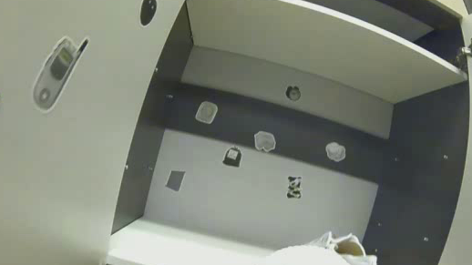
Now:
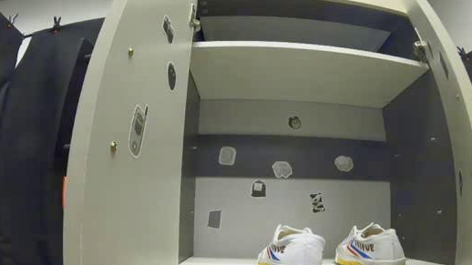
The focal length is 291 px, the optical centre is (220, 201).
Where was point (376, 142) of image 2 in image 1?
[377, 138]
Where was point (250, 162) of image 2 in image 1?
[230, 125]
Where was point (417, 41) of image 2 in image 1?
[463, 47]
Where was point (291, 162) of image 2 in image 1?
[276, 135]
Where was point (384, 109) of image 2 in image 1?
[396, 105]
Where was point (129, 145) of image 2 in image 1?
[34, 94]
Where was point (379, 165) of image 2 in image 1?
[373, 164]
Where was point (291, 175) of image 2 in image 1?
[273, 150]
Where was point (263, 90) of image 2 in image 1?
[269, 50]
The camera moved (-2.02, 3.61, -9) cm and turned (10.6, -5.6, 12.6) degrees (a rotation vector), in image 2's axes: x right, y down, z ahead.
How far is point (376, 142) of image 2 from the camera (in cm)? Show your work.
Match in image 1: (377, 138)
Lens distortion: too large to triangulate
Depth by eye ~ 69.1 cm
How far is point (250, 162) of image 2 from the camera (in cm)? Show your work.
Match in image 1: (230, 125)
Lens distortion: too large to triangulate
Depth by eye ~ 71.6 cm
